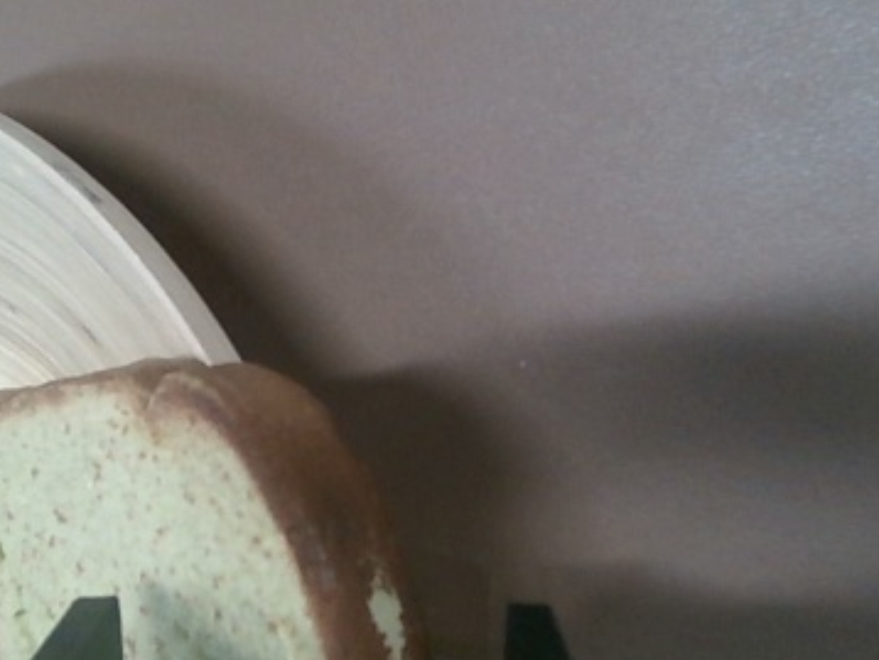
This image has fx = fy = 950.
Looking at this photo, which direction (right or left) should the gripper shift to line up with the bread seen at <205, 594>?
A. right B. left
B.
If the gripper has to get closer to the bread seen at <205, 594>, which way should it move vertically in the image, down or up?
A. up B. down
A.
